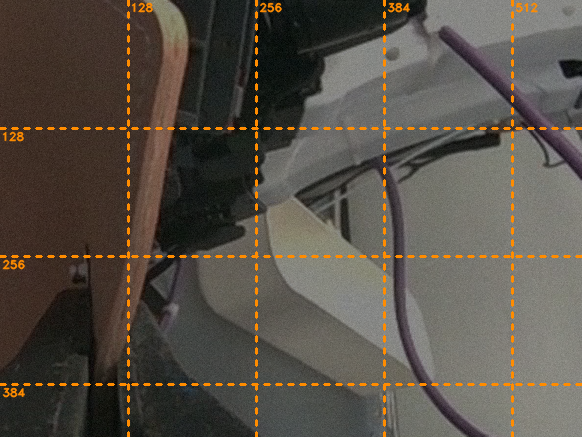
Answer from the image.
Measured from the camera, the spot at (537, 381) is 103.5 inches away.
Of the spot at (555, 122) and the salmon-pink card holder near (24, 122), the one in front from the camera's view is the salmon-pink card holder near (24, 122).
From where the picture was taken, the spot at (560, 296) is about 108.5 inches away.
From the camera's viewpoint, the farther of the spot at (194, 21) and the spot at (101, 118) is the spot at (194, 21).
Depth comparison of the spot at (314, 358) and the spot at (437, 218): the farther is the spot at (437, 218).
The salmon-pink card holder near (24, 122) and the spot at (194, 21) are 5.1 inches apart.
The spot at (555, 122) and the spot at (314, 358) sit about 15.3 inches from each other.
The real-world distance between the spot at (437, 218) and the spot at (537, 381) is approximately 27.6 inches.
